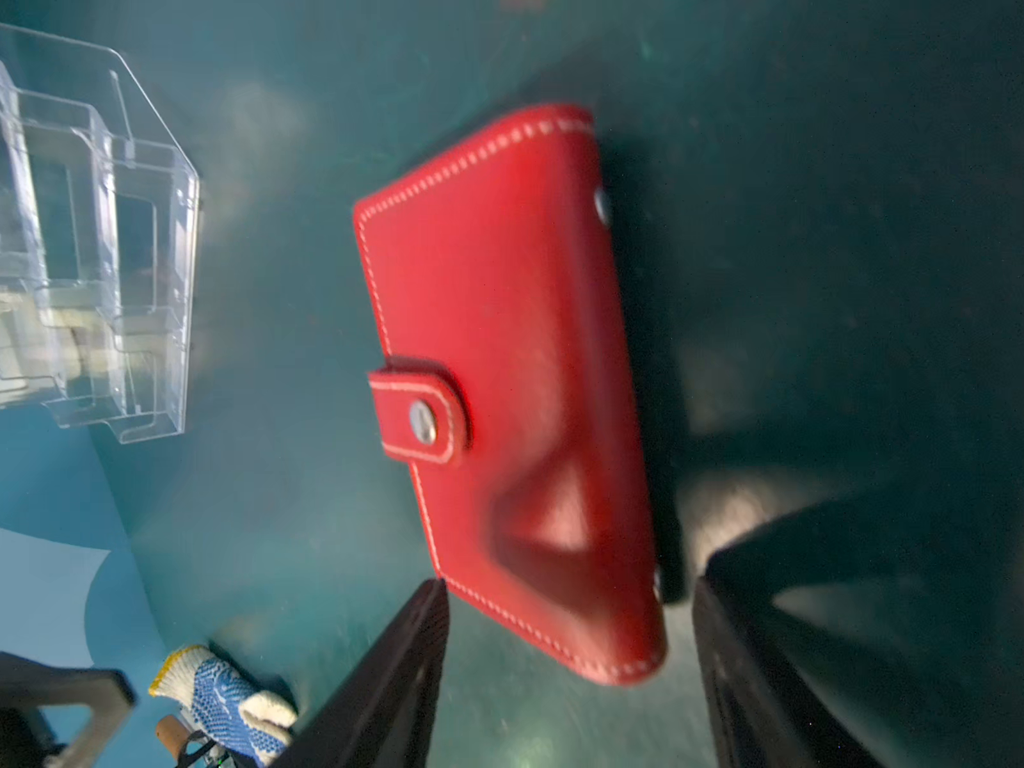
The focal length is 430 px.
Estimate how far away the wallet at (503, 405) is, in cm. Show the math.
True span ≈ 10.3 cm
Edge pixels: (466, 140), (538, 648)
Span in pixels = √((538 - 466)² + (648 - 140)²) = 513 px
Depth = focal length · true span / span in pixels = 430 · 10.3 / 513 = 8.6 cm
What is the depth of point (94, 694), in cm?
16.4
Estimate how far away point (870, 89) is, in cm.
6.2
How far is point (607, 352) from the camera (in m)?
0.079
